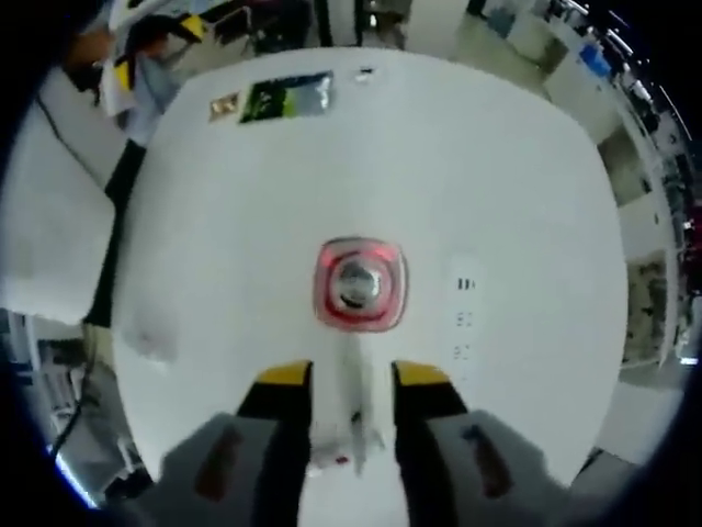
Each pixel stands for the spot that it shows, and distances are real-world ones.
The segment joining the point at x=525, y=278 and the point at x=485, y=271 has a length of 7.6 cm.
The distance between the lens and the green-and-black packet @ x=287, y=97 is 30.1 cm.
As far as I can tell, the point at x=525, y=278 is 25.4 cm from the camera.
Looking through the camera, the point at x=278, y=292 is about 25.3 cm away.
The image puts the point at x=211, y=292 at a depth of 25.3 cm.
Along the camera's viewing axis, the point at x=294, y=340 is 24.4 cm out.
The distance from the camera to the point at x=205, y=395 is 22.9 cm.
